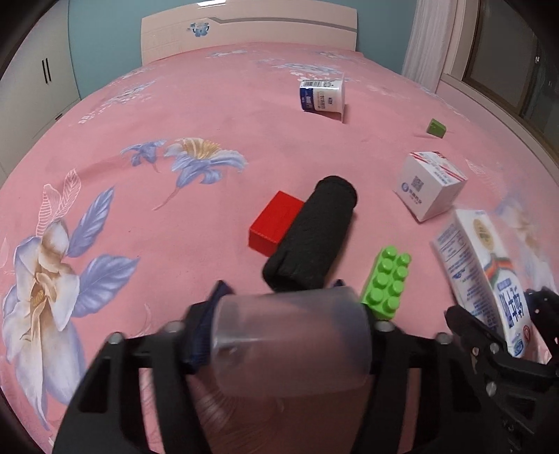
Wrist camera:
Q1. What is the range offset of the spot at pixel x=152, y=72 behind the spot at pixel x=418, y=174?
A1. 21.8 inches.

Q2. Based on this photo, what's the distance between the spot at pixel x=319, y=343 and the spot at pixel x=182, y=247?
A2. 4.0 inches.

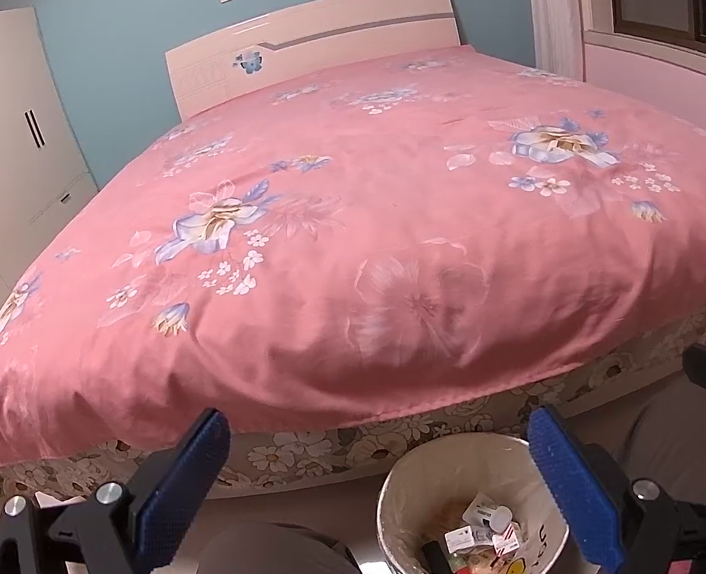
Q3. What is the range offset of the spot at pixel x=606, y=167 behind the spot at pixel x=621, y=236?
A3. 4.4 inches.

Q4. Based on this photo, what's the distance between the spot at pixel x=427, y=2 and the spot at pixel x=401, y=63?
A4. 24.6 inches.

